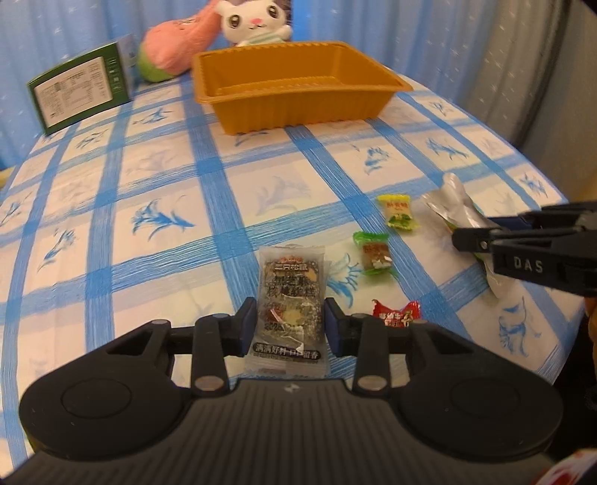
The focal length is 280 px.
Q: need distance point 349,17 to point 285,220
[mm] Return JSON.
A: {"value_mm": 781}
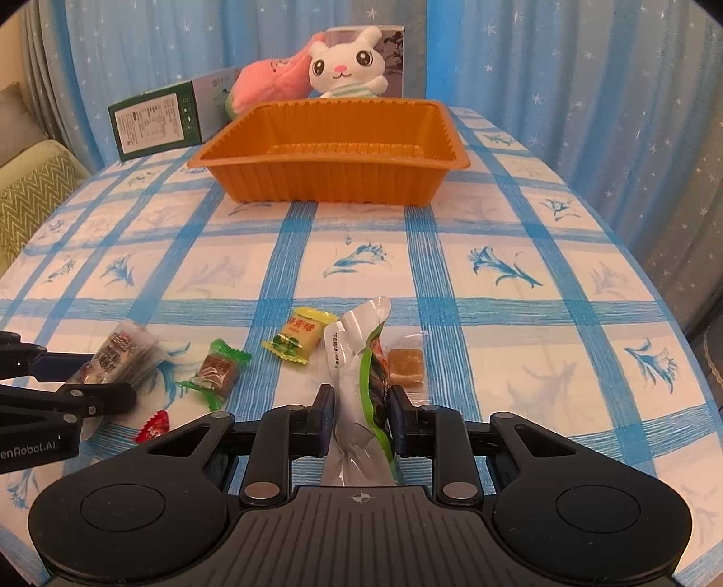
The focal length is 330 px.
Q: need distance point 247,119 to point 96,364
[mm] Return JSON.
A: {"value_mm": 360}
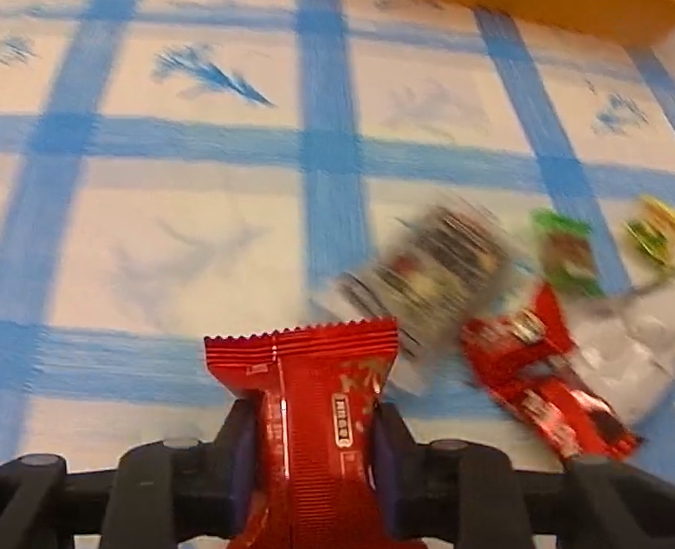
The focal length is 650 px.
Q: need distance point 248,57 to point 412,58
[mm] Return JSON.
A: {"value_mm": 91}
